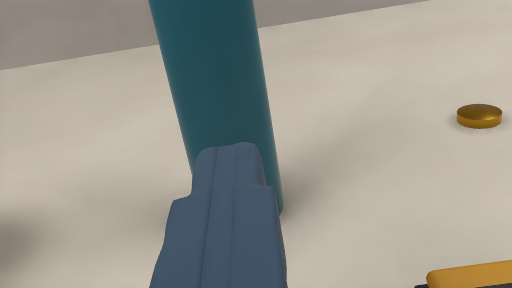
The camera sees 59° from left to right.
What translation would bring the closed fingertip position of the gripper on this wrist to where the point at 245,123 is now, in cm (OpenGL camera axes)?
(0.2, 2.1, -12.2)

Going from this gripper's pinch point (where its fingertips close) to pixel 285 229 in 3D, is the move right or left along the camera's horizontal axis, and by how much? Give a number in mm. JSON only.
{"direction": "right", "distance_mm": 28}

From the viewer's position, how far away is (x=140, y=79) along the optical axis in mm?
697

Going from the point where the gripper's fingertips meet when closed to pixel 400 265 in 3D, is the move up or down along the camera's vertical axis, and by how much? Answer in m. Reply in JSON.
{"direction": "down", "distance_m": 0.060}

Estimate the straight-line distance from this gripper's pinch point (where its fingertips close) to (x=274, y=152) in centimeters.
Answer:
15.2

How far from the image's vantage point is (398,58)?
1.945 feet

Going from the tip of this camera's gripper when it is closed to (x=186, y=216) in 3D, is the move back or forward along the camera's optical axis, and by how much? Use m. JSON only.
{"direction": "back", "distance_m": 0.040}

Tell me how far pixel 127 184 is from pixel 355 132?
0.688 feet

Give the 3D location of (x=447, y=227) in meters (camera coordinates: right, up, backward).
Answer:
(0.118, -0.052, -0.282)

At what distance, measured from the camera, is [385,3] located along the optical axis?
186.6 centimetres

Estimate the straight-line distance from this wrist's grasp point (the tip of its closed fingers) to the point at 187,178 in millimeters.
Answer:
245

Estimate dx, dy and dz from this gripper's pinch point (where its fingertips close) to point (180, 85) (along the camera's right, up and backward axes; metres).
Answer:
(-0.036, 0.043, -0.114)

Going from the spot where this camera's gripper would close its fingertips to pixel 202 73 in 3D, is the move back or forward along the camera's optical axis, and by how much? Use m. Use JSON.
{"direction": "forward", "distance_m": 0.104}

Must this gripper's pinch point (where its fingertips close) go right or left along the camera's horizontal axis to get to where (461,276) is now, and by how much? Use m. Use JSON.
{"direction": "right", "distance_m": 0.089}

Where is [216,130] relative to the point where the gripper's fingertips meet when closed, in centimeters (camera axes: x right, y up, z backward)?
(-1.6, 1.7, -11.9)

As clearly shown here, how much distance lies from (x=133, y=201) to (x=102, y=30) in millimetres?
1690

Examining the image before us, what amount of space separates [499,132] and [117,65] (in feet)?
2.058

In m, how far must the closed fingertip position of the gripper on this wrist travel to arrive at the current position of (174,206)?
0.037

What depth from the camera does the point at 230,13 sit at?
24.7cm

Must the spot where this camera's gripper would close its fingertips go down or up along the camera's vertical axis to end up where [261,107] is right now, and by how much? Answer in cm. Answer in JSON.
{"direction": "up", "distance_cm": 3.1}
